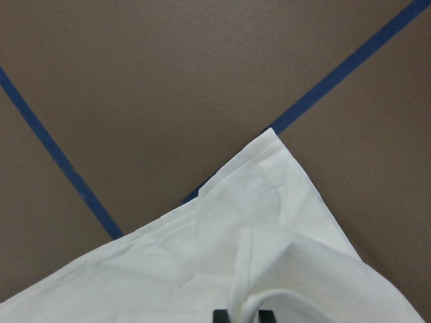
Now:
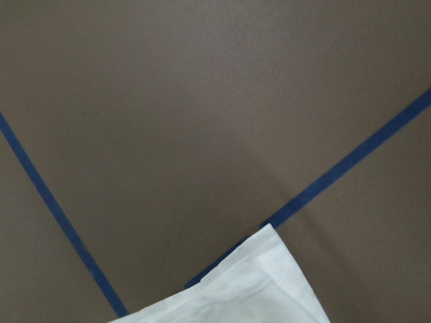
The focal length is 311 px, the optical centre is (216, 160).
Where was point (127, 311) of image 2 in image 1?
[121, 232]
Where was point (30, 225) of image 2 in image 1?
[16, 153]
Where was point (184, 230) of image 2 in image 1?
[179, 141]
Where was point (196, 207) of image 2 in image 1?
[190, 116]
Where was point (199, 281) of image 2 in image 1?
[196, 194]
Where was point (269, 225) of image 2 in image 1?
[270, 129]
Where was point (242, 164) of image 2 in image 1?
[239, 66]
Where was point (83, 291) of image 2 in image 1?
[74, 214]
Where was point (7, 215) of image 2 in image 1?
out of view
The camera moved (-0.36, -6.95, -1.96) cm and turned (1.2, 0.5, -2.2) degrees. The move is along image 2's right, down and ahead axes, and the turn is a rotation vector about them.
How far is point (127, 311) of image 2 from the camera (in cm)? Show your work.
Match in image 1: (121, 232)
Lens distortion: small
Corrected for the turn = (121, 232) rotated by (-1.2, -0.5, 2.2) degrees = (115, 235)
Disparity in y = 235 - 311 = -76 px
Pixels from centre = 235 - 160 = 75 px
Depth = (focal length · move down - pixels from centre · move ahead) / disparity = (311 · (-6.95) - 75 · (-1.96)) / (-76) = (-2161.45 - (-147)) / (-76) = -2014.45 / (-76) = 26.5 cm
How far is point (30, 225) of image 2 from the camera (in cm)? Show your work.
Match in image 1: (16, 153)
Lens distortion: small
Corrected for the turn = (16, 153) rotated by (-1.2, -0.5, 2.2) degrees = (13, 152)
Disparity in y = 152 - 225 = -73 px
Pixels from centre = 152 - 160 = -8 px
Depth = (focal length · move down - pixels from centre · move ahead) / disparity = (311 · (-6.95) - (-8) · (-1.96)) / (-73) = (-2161.45 - 15.68) / (-73) = -2177.13 / (-73) = 29.8 cm
